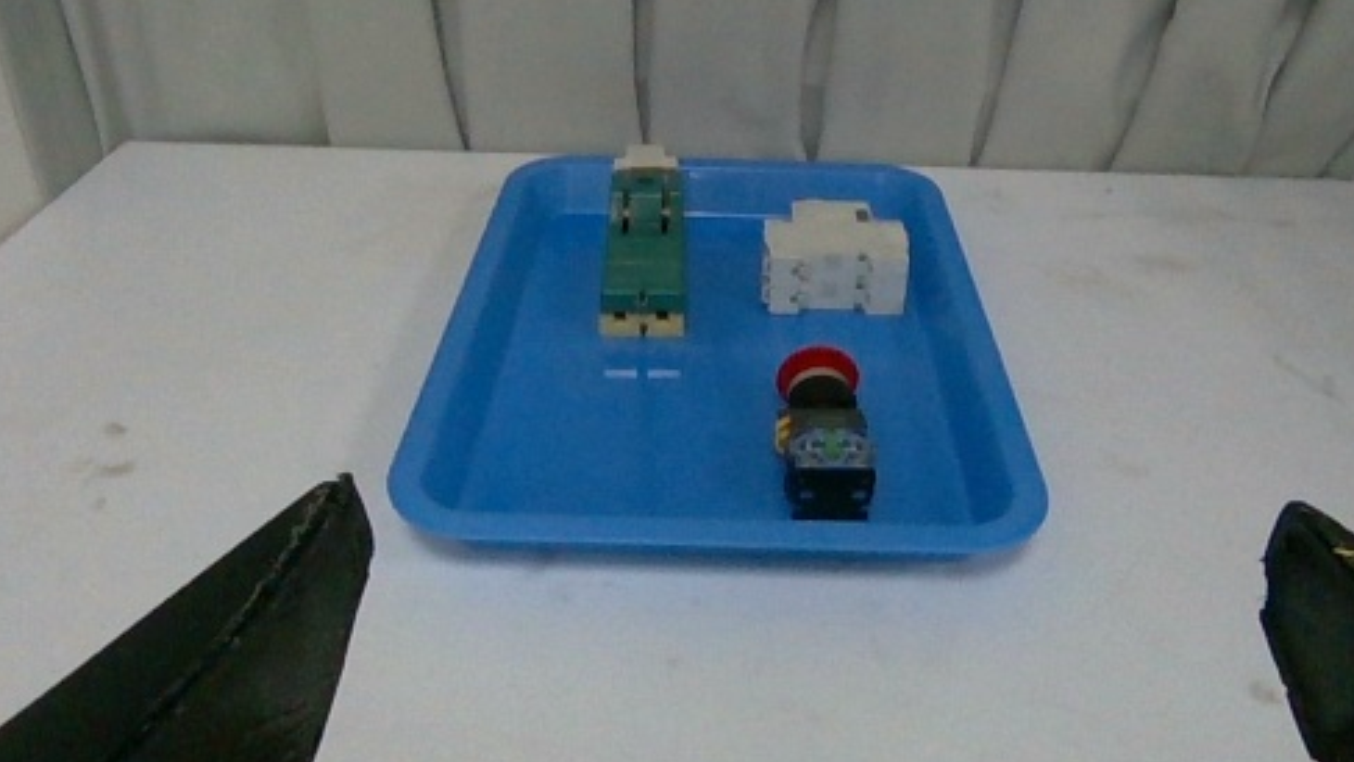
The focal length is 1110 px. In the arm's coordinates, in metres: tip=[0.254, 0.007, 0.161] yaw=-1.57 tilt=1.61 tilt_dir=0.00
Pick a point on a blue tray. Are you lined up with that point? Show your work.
Blue tray: at (554, 435)
Spot straight below the gripper: below the image
Offset right in the image ≈ -0.069 m
Offset up in the image ≈ 0.337 m
Image right, in the arm's axes = (cos(yaw), sin(yaw)) = (cos(-1.57), sin(-1.57)) = (0.001, -1.000)
Image up, in the arm's axes = (-sin(yaw), cos(yaw)) = (1.000, 0.001)
Move = offset right × image right + offset up × image up = -0.069 × (0.001, -1.000) + 0.337 × (1.000, 0.001) = (0.337, 0.069) m
Target = tip + move = (0.254, 0.007) + (0.337, 0.069) = (0.591, 0.076) m
Distance to move = √(0.337² + 0.069²) = 0.344 m
Lined up (within 0.02 m)? 0.344 ≥ 0.02, so no
